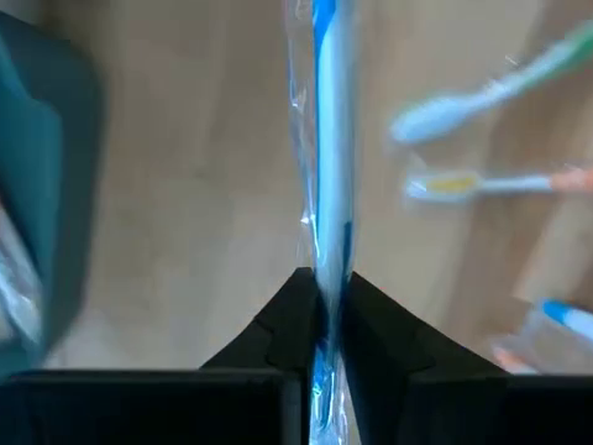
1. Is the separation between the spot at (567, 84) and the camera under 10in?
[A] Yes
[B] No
A
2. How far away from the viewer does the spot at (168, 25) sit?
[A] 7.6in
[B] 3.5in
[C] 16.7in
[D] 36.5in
A
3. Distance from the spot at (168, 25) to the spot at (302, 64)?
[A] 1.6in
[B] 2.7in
B
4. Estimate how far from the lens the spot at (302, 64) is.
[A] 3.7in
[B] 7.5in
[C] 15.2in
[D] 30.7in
B
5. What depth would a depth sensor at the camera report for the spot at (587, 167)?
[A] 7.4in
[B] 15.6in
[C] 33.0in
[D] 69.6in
A
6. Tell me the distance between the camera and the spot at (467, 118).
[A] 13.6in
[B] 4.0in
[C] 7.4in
C
